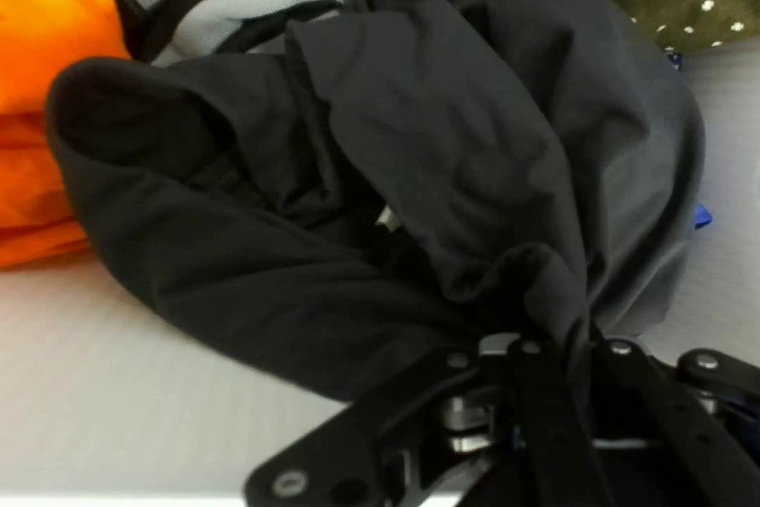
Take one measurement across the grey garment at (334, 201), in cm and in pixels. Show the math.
Real span ≈ 18.3 cm
Endpoints: (75, 213), (697, 185)
Apparent span = sqrt((697 - 75)^2 + (213 - 185)^2) = 623 px
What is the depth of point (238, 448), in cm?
12.6
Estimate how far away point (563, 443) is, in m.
0.087
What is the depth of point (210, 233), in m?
0.148
